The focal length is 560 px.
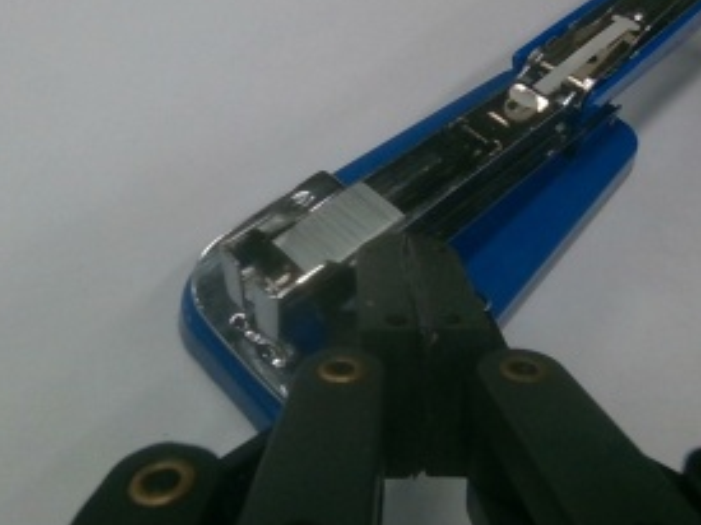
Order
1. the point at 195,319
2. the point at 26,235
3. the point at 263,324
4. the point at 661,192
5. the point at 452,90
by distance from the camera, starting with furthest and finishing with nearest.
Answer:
the point at 452,90, the point at 661,192, the point at 26,235, the point at 195,319, the point at 263,324

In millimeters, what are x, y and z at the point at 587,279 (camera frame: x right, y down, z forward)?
(61, 4, 142)

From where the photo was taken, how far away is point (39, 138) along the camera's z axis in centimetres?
15.9

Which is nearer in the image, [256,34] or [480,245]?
[480,245]

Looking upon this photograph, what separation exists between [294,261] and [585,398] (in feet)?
0.17

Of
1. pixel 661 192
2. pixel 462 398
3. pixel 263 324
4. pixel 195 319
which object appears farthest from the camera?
pixel 661 192

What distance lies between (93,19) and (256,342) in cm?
15.4

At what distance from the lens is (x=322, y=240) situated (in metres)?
0.09

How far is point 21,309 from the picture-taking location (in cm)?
12.8

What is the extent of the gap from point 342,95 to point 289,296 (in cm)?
10.4

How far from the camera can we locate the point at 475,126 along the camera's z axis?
12.7 cm

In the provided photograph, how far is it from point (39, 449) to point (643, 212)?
0.16m

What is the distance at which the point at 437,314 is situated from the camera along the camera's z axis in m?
0.08

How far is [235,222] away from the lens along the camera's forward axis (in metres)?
0.15

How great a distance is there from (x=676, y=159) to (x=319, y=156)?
0.11m

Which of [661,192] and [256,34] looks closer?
[661,192]

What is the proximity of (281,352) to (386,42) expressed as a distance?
141 mm

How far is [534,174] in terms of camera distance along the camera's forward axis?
0.457 ft

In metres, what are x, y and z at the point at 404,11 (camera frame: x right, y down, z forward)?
(0.020, -0.096, 0.208)

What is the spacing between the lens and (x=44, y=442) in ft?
0.36

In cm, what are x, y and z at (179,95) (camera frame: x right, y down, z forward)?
(-5.4, -5.3, 17.3)

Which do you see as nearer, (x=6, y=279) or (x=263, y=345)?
(x=263, y=345)

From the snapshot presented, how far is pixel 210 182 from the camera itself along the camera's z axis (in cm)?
15.3
